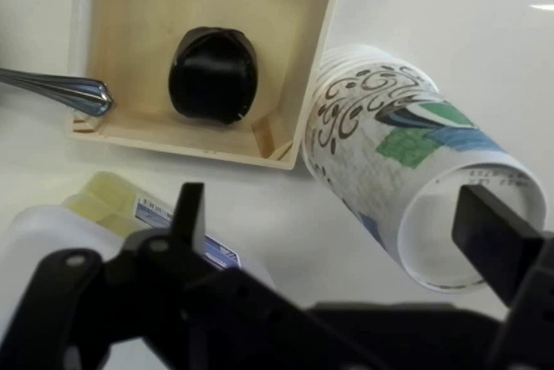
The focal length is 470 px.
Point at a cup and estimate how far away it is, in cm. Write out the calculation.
Position in the image: (393, 147)
Opposite edges: (358, 219), (460, 112)
Size in the image = √((460 - 358)² + (219 - 112)²) = 148 px
Actual size ≈ 6.4 cm
Distance = focal length × actual size / size in the image = 470 × 6.4 / 148 = 20.3 cm
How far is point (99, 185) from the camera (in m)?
0.31
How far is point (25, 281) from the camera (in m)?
0.22
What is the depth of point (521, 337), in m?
0.08
